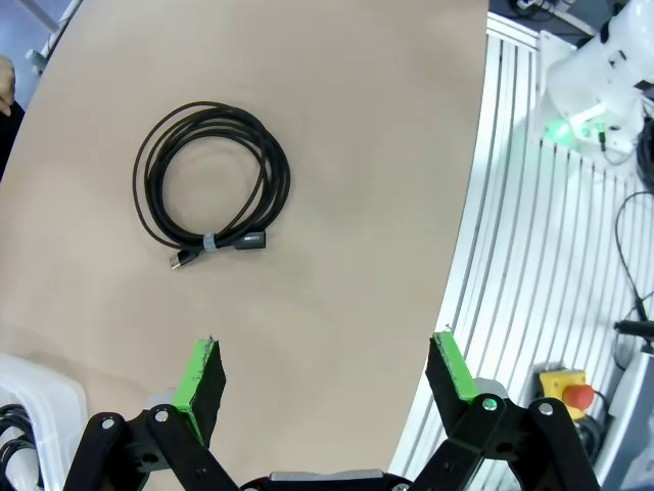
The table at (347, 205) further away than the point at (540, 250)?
No.

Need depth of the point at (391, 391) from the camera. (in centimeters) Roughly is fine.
Somewhere near 36 centimeters.

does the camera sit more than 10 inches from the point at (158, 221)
Yes.

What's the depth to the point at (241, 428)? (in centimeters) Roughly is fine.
Approximately 35 centimeters.

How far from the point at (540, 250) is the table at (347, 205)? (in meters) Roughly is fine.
Looks like 0.35 meters.

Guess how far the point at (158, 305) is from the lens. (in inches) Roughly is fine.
It's roughly 14 inches from the lens.

